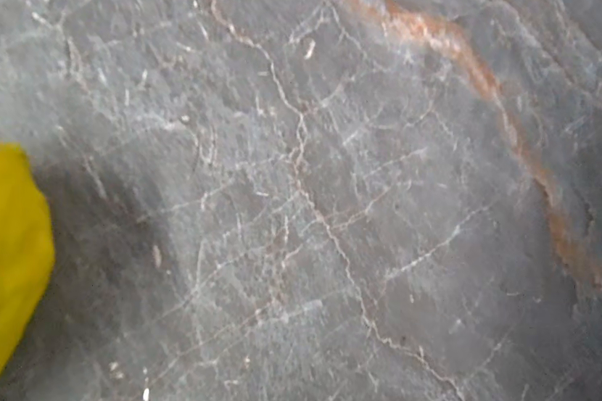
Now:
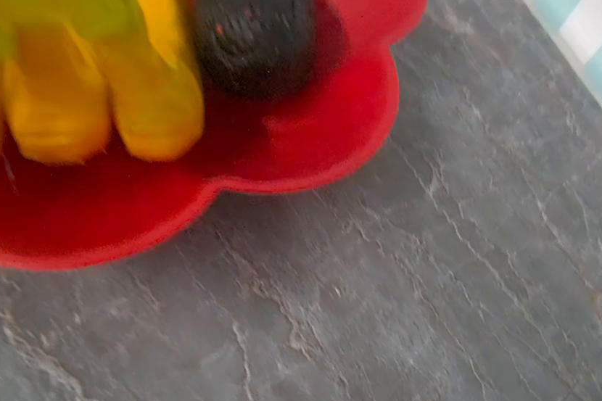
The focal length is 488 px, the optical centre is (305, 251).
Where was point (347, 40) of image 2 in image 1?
out of view
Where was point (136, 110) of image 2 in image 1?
out of view
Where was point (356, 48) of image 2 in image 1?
out of view
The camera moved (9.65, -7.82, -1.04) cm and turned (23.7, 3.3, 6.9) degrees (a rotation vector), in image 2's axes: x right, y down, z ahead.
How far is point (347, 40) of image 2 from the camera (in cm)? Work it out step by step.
Match in image 1: out of view, so can't triangulate
Estimated depth ≈ 20.8 cm
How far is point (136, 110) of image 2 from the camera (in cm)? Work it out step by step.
Match in image 1: out of view, so can't triangulate
Estimated depth ≈ 14.4 cm
